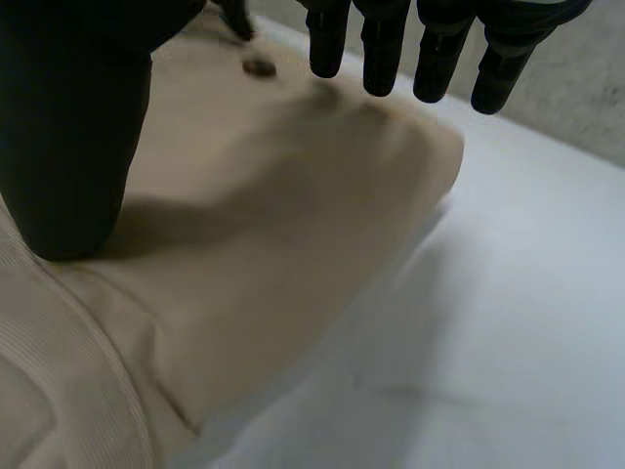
Input: Identify the one closer to the camera: the point at column 591, row 298 or the point at column 373, row 368.
Output: the point at column 373, row 368
Input: The point at column 516, row 174 — depth?
Output: 14.3 in
Input: Where along the depth axis is the point at column 607, row 190, counting from the camera?
Output: 15.6 in
Input: What depth would a depth sensor at the camera report for the point at column 310, row 454?
Output: 4.7 in
Input: Identify whichever of the point at column 492, row 373 and the point at column 511, row 184 lies farther from the camera.
Output: the point at column 511, row 184
Input: In three-dimensional space, how far apart are the point at column 607, row 190 and the point at column 591, row 298?
Output: 9.5 in
Input: For the log: distance between the point at column 492, row 373 and the point at column 310, row 454?
Output: 3.4 in
